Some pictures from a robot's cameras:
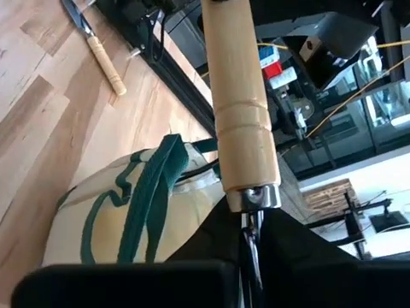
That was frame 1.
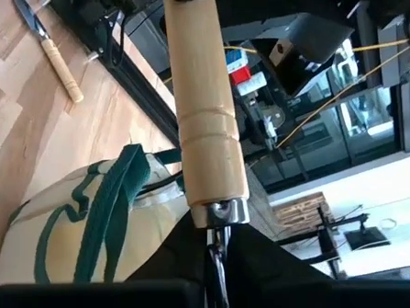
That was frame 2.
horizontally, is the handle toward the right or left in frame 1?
Left
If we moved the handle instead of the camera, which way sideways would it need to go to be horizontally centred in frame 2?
Right
